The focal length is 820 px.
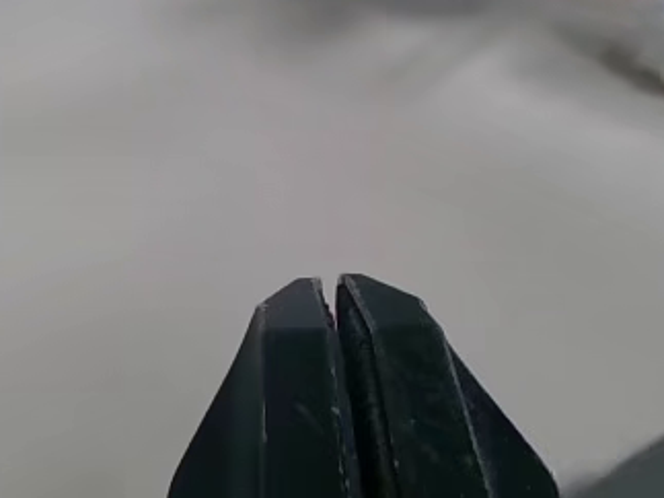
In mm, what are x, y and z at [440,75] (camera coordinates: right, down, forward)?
(46, -75, 351)

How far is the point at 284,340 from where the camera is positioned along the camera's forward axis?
0.250 ft

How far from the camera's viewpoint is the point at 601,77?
1.168 ft

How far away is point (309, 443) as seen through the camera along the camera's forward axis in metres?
0.065

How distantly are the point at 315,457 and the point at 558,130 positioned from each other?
11.11 inches

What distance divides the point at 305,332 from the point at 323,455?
0.62 inches

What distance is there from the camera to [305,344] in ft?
0.248

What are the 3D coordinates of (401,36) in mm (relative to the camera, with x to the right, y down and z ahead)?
(31, -98, 373)

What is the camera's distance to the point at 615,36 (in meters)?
0.383

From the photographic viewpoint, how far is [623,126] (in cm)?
32.9

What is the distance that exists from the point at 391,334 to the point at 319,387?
0.035 feet

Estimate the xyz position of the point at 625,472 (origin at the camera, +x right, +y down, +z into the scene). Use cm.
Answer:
(7.0, 5.4, 20.2)

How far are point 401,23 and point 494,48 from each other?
4.5cm

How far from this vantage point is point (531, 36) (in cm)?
37.9

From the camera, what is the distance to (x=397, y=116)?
324 mm

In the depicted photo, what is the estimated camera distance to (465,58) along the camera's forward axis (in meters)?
0.362
